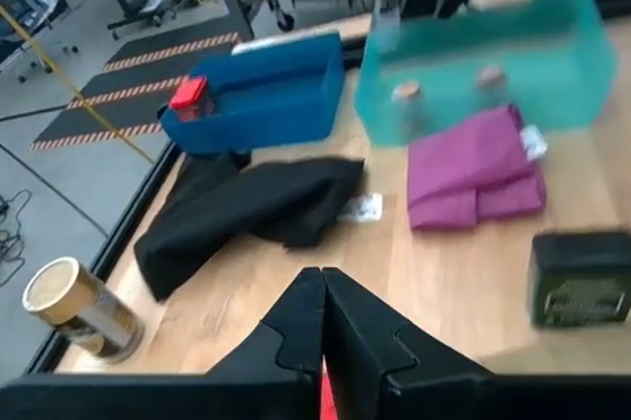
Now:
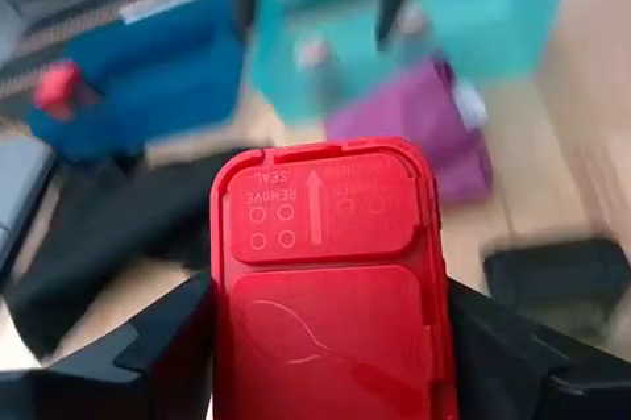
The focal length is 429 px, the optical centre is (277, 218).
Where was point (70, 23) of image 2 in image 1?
[159, 49]
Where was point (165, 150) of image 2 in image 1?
[268, 155]
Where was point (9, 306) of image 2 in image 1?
[138, 254]
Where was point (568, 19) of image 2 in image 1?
[624, 88]
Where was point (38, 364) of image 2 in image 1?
[153, 303]
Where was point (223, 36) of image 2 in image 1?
[330, 71]
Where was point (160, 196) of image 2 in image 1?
[270, 186]
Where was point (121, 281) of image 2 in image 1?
[226, 249]
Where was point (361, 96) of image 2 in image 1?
[442, 130]
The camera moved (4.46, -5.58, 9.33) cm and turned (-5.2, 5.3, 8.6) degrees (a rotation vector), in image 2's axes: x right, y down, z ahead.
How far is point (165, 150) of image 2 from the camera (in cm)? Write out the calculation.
In image 1: (268, 155)
Lens distortion: small
Without the rotation = (268, 155) rotated by (5.2, -5.3, -8.6) degrees = (215, 119)
Disparity in x = 215 - 165 = 50 px
Pixels from centre = 215 - 277 = -62 px
Depth = (focal length · move right - pixels from centre · move ahead) / disparity = (429 · 4.46 - (-62) · 9.33) / 50 = (1913.34 - (-578.46)) / 50 = 2491.8 / 50 = 49.8 cm
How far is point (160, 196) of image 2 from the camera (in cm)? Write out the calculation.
In image 1: (270, 186)
Lens distortion: small
Without the rotation = (270, 186) rotated by (5.2, -5.3, -8.6) degrees = (222, 151)
Disparity in x = 222 - 160 = 62 px
Pixels from centre = 222 - 277 = -55 px
Depth = (focal length · move right - pixels from centre · move ahead) / disparity = (429 · 4.46 - (-55) · 9.33) / 62 = (1913.34 - (-513.15)) / 62 = 2426.49 / 62 = 39.1 cm
